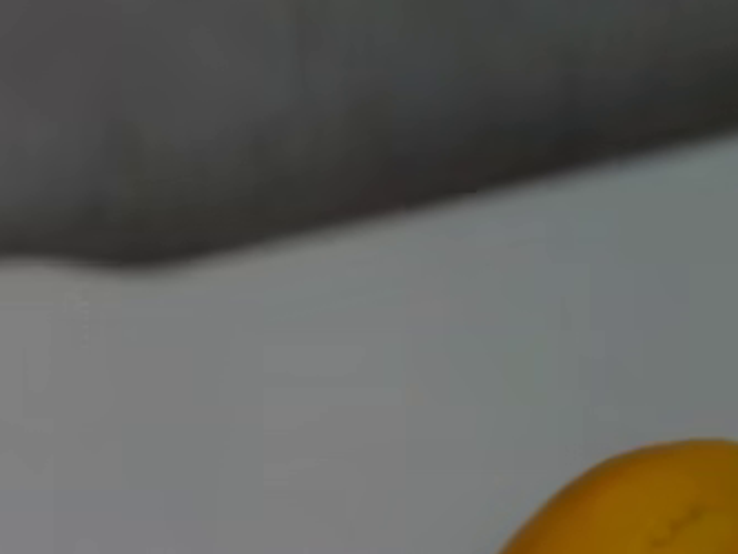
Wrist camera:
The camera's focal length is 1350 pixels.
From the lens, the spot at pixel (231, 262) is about 42.9 cm away.
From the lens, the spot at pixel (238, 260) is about 43.0 cm away.
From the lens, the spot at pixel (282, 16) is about 41.7 cm away.
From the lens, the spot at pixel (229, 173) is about 44.1 cm away.
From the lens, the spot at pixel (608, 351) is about 39.0 cm away.
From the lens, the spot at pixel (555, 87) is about 46.2 cm away.
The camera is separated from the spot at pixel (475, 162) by 46.8 cm.
